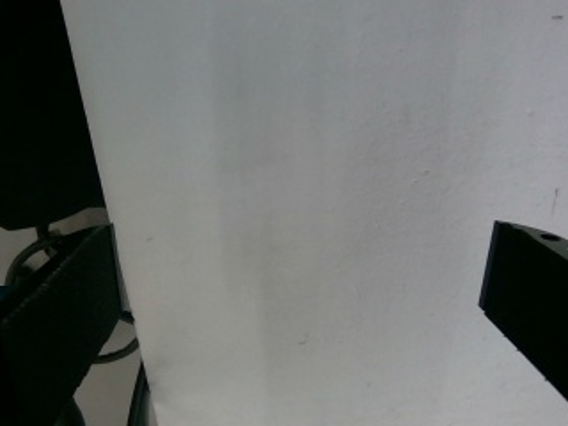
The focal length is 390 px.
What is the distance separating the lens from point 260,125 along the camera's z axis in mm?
190

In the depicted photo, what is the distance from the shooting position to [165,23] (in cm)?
17.3

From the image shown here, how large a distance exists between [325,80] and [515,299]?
129 mm

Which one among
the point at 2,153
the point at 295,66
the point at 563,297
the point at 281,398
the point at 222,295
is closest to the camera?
the point at 563,297

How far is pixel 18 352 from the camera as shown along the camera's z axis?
0.189 ft

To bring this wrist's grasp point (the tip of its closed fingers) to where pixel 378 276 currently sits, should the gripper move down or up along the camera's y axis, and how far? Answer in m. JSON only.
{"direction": "down", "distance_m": 0.029}

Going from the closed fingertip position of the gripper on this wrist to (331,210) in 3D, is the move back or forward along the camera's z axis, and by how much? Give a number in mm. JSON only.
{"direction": "forward", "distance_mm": 93}

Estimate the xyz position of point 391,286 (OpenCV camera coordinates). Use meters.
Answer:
(0.060, 0.042, 0.223)

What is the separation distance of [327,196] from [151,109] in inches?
3.88

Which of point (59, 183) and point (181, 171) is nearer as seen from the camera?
point (181, 171)

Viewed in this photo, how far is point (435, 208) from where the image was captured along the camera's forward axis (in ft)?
0.69

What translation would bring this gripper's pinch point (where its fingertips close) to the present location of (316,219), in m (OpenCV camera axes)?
(0.016, -0.003, 0.094)

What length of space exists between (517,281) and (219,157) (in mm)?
141

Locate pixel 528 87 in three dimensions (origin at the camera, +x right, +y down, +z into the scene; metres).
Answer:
(0.117, -0.060, 0.192)

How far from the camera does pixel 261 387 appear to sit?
24.2 centimetres

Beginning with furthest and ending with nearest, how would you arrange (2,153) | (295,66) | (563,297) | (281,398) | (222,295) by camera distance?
(2,153)
(281,398)
(222,295)
(295,66)
(563,297)

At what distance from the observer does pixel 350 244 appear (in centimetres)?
21.3

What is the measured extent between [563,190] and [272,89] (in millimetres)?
161

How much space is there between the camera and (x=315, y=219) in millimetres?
207

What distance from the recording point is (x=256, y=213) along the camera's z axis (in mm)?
204

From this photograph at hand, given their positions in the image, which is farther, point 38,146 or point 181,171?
point 38,146

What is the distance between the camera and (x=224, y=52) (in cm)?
17.9

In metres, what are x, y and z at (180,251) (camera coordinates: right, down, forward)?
(-0.057, 0.021, 0.209)

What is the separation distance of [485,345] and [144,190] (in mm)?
219

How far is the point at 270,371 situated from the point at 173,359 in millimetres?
60

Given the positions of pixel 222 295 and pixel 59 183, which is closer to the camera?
pixel 222 295

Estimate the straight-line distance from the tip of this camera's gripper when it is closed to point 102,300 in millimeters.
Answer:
53
